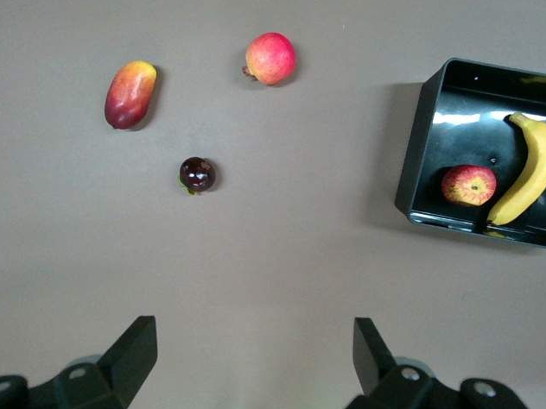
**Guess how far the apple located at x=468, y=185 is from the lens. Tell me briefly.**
52.0 cm.

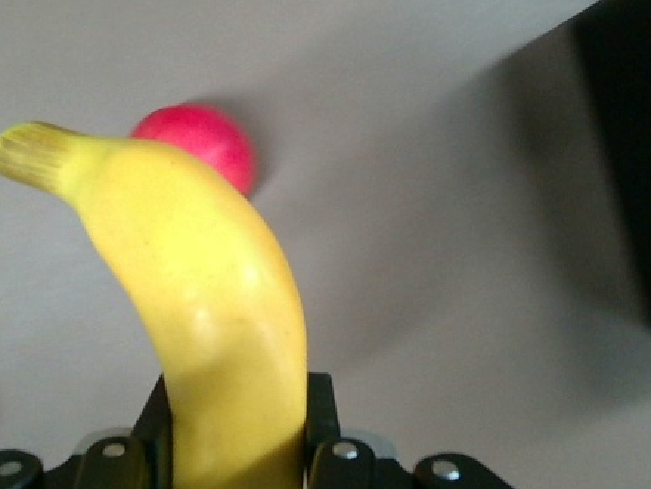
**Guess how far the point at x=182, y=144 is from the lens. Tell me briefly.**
29.1 cm.

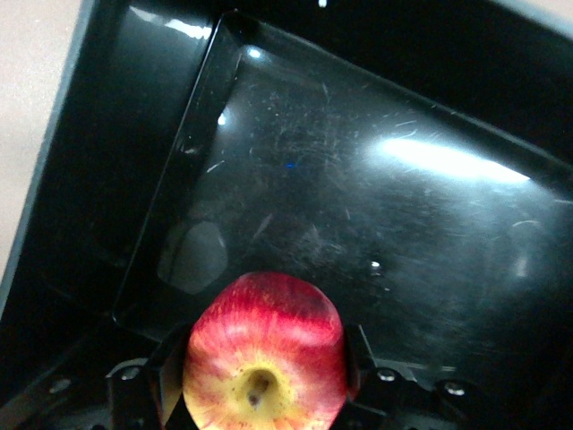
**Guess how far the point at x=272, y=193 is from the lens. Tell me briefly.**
22.1 cm.

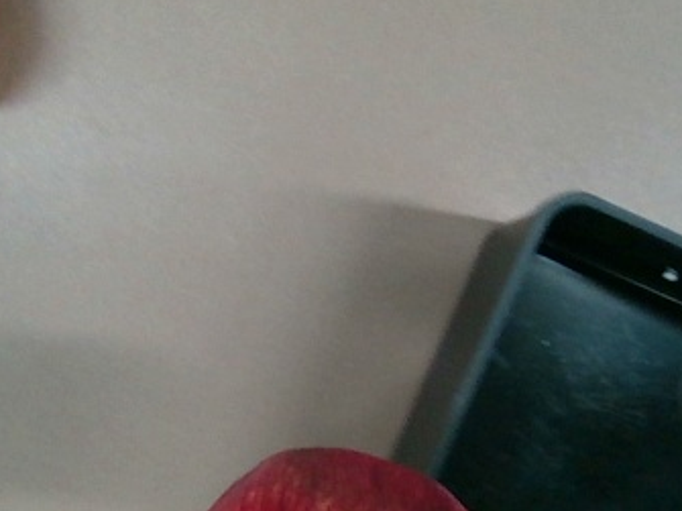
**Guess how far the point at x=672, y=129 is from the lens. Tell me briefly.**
34.9 cm.

